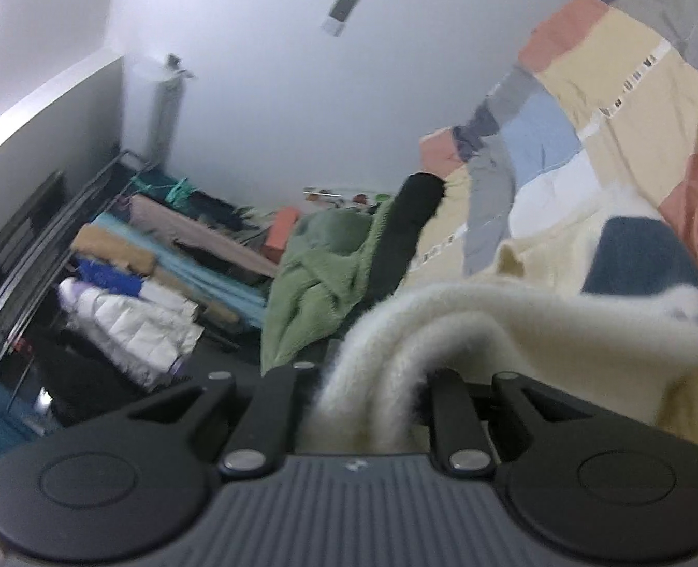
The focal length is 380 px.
What depth does the camera see the spot at pixel 124,74 at in centimeters? Leave out the unit.
197

What depth does the camera see the spot at pixel 170,129 at in centimeters? Leave out the unit.
228

What depth does the camera see the spot at pixel 228,229 at in centimeters? Leave out the unit.
214

What depth does the camera see the spot at pixel 447,216 at in centimeters? Leave out the unit.
84

What depth does the camera see the spot at pixel 165,170 at in centimeters? Leave out the unit.
257

What depth does the camera see the spot at pixel 347,21 at in centimeters? Leave out the unit.
157

How far is the spot at pixel 228,229 to the spot at pixel 162,168 in centimeters? Leave out the unit.
100

